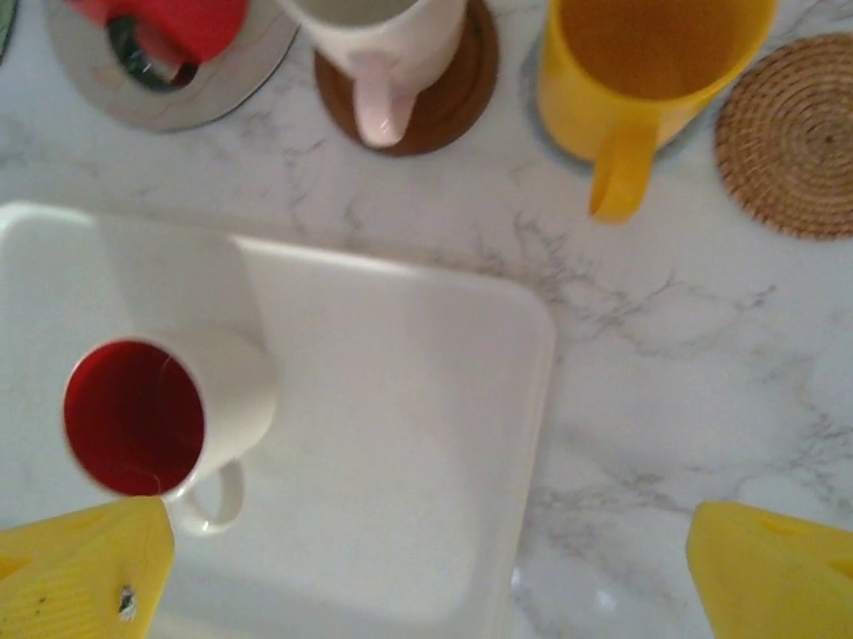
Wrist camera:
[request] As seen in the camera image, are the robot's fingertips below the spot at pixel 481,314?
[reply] yes
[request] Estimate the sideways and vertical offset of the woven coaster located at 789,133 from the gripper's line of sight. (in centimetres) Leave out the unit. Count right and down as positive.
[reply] (19.2, -4.8)
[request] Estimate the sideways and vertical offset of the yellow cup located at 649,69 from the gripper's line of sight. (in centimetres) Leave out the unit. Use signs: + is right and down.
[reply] (11.9, -8.0)
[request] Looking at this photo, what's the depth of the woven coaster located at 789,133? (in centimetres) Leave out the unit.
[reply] 27.9
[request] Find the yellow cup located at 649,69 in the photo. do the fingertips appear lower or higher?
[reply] lower
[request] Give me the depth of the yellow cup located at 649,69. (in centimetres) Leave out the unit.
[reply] 28.5
